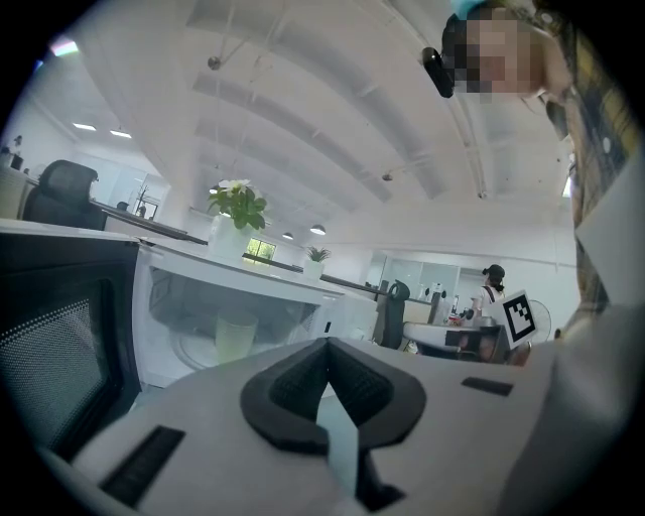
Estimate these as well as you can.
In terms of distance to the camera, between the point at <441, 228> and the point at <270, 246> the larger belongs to the point at <270, 246>.
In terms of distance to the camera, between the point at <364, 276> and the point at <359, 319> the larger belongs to the point at <364, 276>.
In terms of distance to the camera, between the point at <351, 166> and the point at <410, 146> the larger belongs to the point at <351, 166>.
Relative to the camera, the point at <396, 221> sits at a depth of 3.87 m.
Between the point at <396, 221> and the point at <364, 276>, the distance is 1.96 m.
